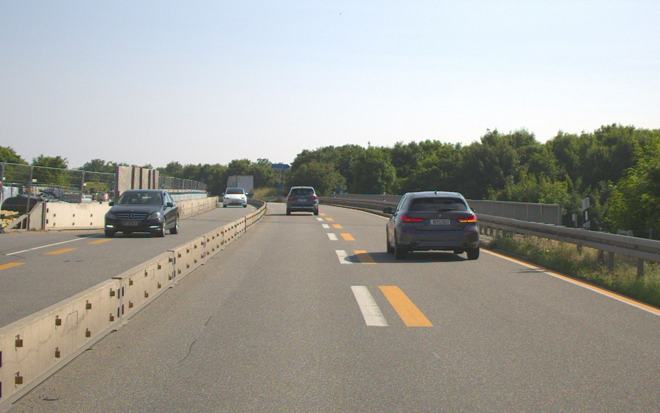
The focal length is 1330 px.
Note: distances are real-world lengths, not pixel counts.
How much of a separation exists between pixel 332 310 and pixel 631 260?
921 centimetres

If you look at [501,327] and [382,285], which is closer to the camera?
[501,327]

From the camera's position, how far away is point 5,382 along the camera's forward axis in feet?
28.4

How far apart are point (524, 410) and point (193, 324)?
20.9ft

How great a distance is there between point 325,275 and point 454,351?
1065 cm

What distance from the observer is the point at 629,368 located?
38.1 ft

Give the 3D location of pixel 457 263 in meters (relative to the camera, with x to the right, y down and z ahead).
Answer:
(2.54, 1.13, 26.64)

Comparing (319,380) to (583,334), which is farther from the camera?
(583,334)

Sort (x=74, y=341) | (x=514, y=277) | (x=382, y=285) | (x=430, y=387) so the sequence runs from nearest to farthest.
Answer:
(x=430, y=387) → (x=74, y=341) → (x=382, y=285) → (x=514, y=277)

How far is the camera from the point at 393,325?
14997 millimetres

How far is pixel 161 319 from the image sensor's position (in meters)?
15.5

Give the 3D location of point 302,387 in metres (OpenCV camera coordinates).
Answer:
(-0.21, 1.40, 10.36)

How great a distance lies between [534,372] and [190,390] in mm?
2995

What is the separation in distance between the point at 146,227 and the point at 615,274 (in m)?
20.0

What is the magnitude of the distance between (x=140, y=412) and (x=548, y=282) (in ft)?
44.5

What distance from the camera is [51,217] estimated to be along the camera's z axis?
4149cm

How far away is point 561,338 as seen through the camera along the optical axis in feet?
45.7

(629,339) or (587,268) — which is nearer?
(629,339)

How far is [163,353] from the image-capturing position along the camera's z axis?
1232 centimetres

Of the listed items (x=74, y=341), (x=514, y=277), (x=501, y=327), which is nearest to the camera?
(x=74, y=341)

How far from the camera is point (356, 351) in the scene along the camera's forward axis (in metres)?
12.6

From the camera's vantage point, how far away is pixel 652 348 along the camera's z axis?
42.6ft

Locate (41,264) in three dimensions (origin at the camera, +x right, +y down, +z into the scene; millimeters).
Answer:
(-5523, 1100, 25469)
